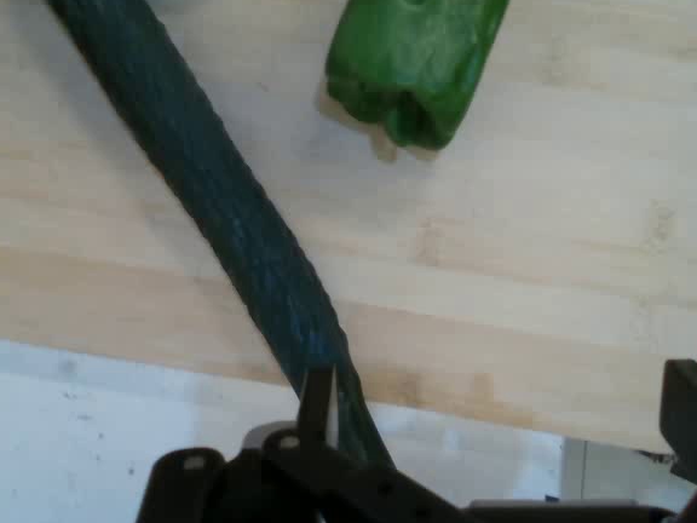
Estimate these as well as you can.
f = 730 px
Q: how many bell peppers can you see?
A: Just one
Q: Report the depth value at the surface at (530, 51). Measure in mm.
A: Approx. 370 millimetres.
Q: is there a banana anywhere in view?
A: No, there's no banana in view.
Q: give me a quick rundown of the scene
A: A long dark green cucumber lies diagonally across a light wooden board, with its lower end hanging past the board's edge. A green bell pepper sits on the board near the top of the view. Below the board is a white surface, and black gripper parts show along the bottom.
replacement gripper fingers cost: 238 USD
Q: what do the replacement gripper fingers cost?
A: 238 USD
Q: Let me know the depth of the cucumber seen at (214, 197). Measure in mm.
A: Approx. 340 millimetres.
